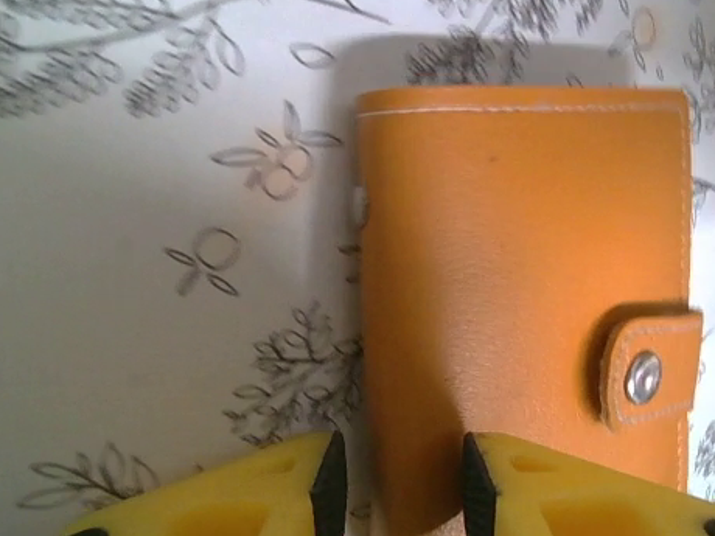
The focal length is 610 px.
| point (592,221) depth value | 10 centimeters. |
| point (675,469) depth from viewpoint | 12 centimeters. |
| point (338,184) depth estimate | 9 centimeters. |
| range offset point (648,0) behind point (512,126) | 4 centimeters. |
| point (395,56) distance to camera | 9 centimeters. |
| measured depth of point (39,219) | 7 centimeters. |
